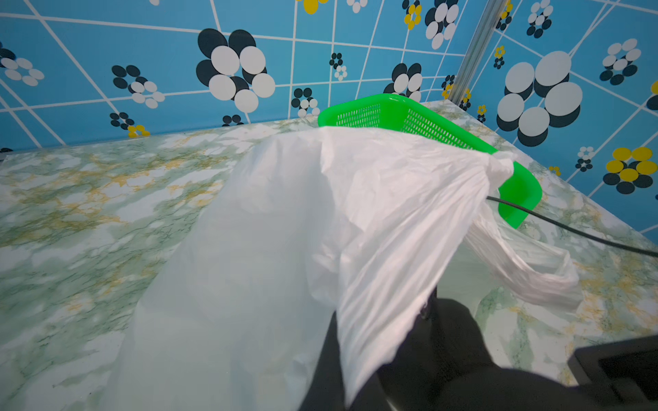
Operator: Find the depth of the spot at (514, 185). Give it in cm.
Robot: approximately 42.4cm
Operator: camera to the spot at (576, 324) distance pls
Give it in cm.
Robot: approximately 33.2cm
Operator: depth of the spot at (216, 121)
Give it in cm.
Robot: approximately 56.5cm
